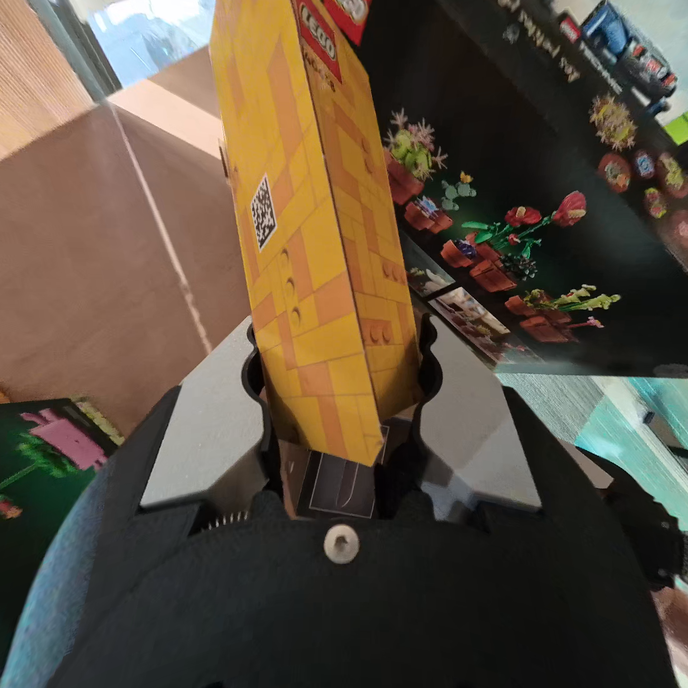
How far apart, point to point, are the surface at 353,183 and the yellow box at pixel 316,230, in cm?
2.0 centimetres
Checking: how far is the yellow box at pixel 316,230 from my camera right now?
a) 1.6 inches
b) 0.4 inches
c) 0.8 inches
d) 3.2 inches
d
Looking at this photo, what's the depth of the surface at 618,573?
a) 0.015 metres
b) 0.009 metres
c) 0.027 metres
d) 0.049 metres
d
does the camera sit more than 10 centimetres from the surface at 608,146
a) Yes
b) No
a
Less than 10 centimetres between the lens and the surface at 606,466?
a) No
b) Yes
a
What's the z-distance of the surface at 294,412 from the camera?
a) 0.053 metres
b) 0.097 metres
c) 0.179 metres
b
